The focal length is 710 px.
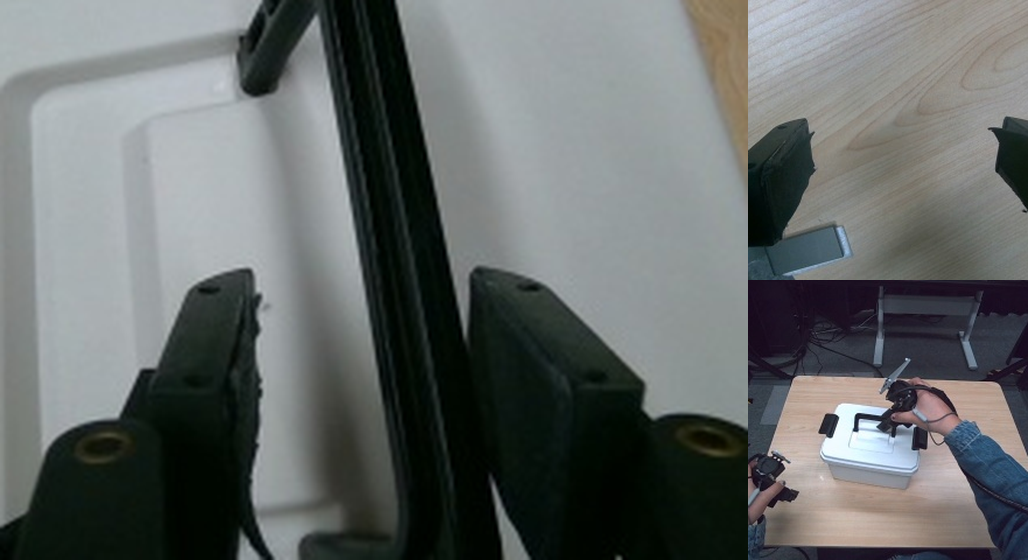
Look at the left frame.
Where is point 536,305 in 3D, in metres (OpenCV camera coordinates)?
(0.020, 0.003, 0.091)

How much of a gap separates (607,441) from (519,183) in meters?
0.107

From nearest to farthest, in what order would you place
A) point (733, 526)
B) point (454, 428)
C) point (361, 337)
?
point (733, 526), point (454, 428), point (361, 337)

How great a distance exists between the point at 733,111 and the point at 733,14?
4.5 cm

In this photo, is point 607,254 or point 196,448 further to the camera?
point 607,254

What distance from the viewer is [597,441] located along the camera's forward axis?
7.5cm

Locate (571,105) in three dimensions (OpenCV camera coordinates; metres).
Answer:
(0.048, -0.043, 0.178)

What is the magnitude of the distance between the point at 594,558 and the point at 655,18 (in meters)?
0.148

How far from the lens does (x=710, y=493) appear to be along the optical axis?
6.5 cm

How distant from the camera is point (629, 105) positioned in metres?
0.177

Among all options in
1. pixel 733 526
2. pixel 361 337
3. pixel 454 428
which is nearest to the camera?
pixel 733 526

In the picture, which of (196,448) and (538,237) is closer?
(196,448)

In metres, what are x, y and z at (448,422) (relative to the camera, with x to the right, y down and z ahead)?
(0.009, 0.018, 0.092)

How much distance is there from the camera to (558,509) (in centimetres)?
7.8

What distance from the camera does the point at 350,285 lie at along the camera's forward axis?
16.7cm

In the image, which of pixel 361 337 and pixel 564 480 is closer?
pixel 564 480

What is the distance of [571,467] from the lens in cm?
7.6

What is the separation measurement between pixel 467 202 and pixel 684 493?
11.4 centimetres

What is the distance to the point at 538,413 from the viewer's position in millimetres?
81

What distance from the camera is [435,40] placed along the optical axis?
184 mm

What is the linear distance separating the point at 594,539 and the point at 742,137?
261 mm

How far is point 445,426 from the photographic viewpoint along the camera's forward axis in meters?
0.092
